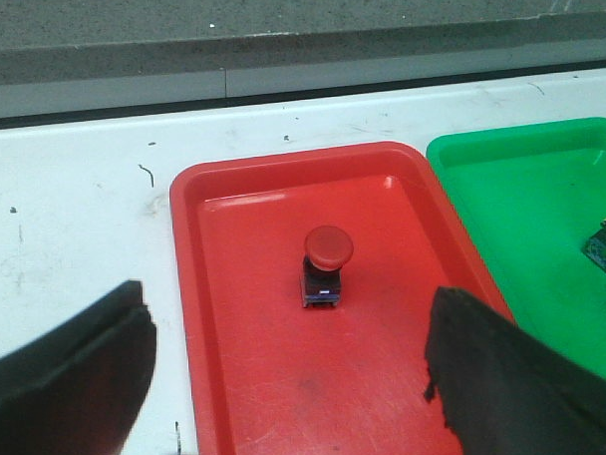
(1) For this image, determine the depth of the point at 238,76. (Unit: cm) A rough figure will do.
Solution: Estimated at 54 centimetres.
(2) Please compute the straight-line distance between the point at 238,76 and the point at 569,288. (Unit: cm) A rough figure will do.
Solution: Roughly 40 centimetres in a straight line.
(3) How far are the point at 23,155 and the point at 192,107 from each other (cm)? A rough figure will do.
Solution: It comes to 18 centimetres.
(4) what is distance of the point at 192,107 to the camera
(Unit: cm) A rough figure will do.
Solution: 57 centimetres, roughly.
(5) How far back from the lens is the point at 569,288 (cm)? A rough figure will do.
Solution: I'd say 46 centimetres.
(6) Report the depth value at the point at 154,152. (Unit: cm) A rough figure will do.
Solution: Maybe 52 centimetres.
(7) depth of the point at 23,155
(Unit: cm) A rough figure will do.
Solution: Looks like 50 centimetres.
